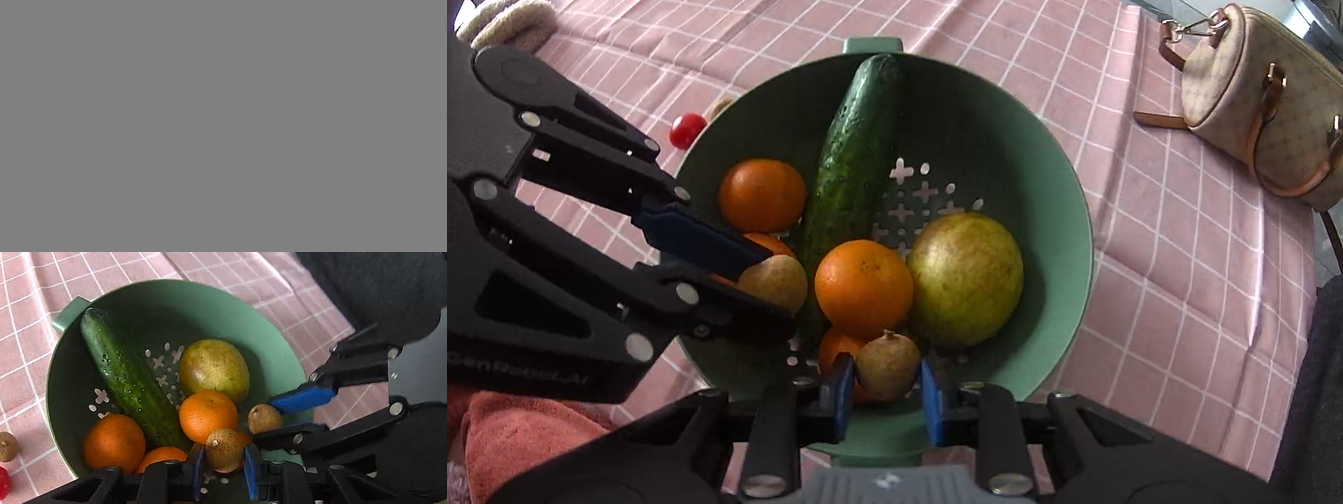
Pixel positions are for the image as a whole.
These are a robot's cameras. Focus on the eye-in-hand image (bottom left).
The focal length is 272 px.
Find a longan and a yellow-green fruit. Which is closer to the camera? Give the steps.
Longan: at (225, 449), depth ≈ 14.1 cm
Yellow-green fruit: at (214, 371), depth ≈ 21.3 cm
Depths: 14.1 < 21.3
Closer: longan
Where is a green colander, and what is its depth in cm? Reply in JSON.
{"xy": [80, 318], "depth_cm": 16.8}
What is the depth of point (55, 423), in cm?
13.5
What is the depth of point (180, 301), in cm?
23.2
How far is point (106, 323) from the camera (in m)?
0.171
